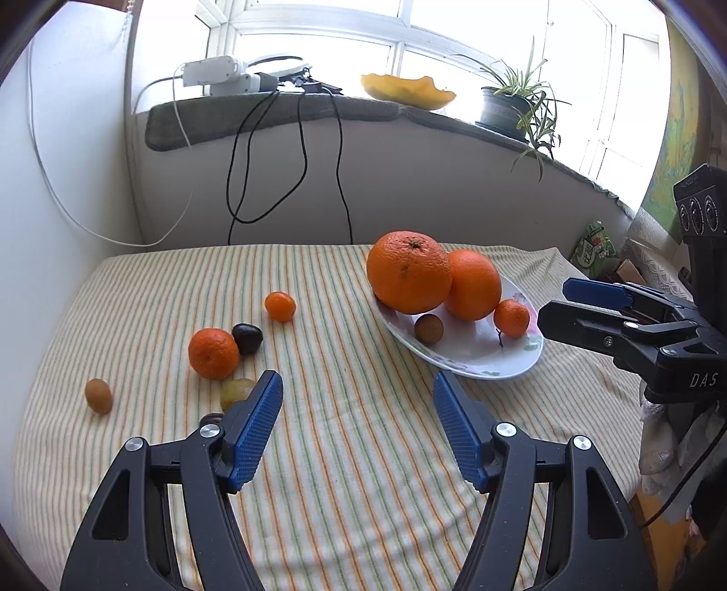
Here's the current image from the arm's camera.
Along the viewing direction, how far away is point [292, 333]?
A) 51.2 cm B) 23.8 cm
B
Along the viewing direction, how far away is point [574, 202]?
A) 18.9 cm B) 33.5 cm C) 10.7 cm D) 59.3 cm
D
Along the viewing direction, how far away is point [404, 409]?
A) 19.4 cm B) 42.0 cm
A
Along the viewing direction, how far away is point [417, 67]?
A) 270.9 cm B) 156.4 cm C) 90.3 cm
C
Along the viewing direction, how far away is point [487, 187]?
A) 51.7 cm B) 86.3 cm
A
Along the viewing direction, how far away is point [354, 94]?
A) 8.0 cm B) 25.7 cm C) 46.2 cm D) 14.3 cm
C
Report the depth value at point [555, 430].
A) 17.9 cm B) 72.5 cm C) 36.0 cm
A
